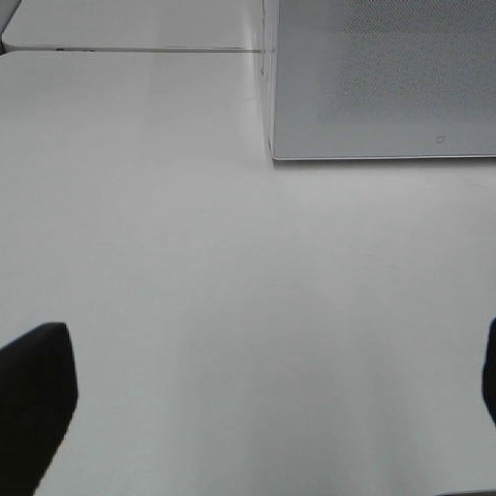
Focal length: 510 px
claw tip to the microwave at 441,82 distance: 16.3 in.
